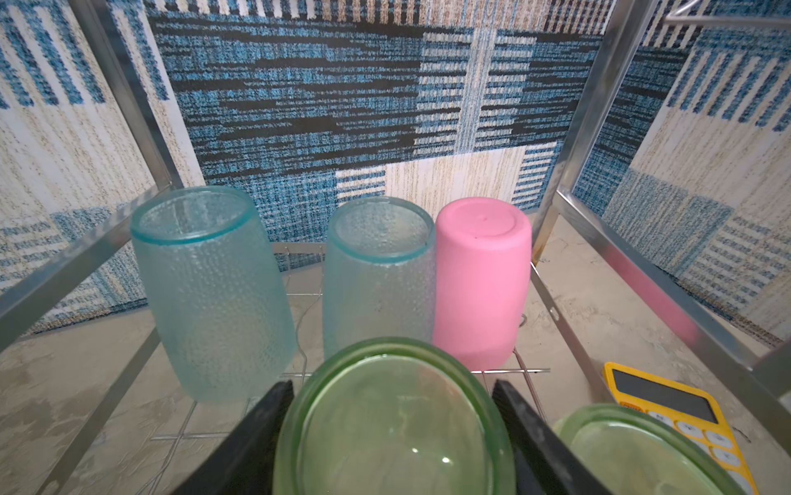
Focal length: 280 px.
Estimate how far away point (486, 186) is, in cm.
47.6
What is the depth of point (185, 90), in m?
0.25
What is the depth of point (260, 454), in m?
0.06
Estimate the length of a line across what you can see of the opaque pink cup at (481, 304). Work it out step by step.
Actual size ~ 11.7 cm
Edges: (480, 369), (484, 198)
Size in pixels = sqrt((484 - 480)**2 + (369 - 198)**2) = 171 px
